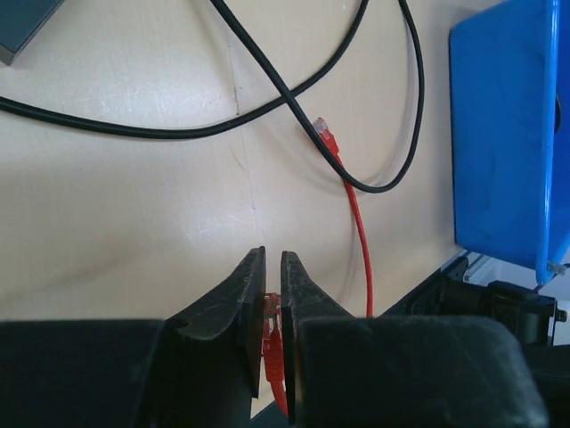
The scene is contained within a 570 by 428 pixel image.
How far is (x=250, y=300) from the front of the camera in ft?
0.303

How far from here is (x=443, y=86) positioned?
483 mm

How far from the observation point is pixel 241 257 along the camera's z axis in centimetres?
26.9

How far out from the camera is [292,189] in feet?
0.983

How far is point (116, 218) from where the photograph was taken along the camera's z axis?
203 millimetres

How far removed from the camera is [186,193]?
0.232 m

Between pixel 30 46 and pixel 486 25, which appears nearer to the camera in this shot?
pixel 30 46

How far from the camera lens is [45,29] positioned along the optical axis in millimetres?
171

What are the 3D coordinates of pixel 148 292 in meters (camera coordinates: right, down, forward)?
(-0.089, 0.047, 0.221)

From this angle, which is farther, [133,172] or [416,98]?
[416,98]

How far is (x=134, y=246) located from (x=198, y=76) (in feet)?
0.387

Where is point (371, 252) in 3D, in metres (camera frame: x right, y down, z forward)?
(0.095, 0.038, 0.395)

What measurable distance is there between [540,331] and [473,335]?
0.480 metres

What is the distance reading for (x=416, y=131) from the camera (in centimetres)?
42.1

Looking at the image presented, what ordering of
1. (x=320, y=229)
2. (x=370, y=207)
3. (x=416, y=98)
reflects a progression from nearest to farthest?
(x=320, y=229) → (x=370, y=207) → (x=416, y=98)

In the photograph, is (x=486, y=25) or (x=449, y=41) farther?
(x=449, y=41)

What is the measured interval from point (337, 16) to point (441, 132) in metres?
0.250

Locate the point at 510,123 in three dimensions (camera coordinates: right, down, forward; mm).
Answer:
(282, -121, 436)

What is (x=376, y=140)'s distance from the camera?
380 mm

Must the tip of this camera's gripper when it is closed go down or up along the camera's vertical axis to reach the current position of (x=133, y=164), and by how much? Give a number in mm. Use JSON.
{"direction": "up", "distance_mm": 49}

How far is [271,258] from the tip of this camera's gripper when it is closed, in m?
0.142

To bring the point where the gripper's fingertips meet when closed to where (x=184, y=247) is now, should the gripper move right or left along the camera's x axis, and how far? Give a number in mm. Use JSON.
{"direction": "left", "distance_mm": 64}

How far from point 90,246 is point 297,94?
0.633ft

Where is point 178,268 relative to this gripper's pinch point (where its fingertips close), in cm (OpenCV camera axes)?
(-6.7, 1.7, 8.4)

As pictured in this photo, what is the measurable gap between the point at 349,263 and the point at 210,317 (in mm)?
301

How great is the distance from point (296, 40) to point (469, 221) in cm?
38.7

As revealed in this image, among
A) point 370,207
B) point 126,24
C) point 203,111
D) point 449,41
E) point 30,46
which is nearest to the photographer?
point 30,46
